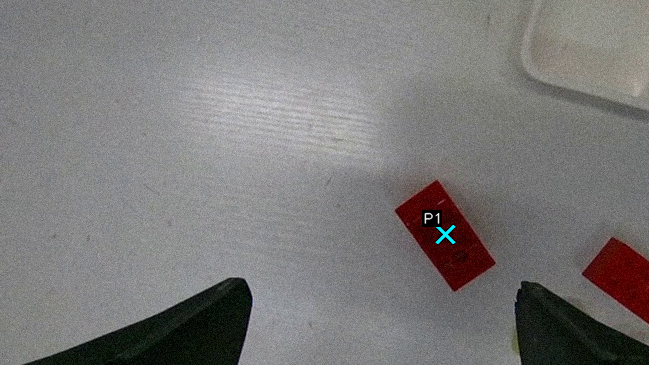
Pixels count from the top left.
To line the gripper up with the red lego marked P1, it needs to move 1.4 in right.
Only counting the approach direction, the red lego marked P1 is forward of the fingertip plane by 4.2 in.
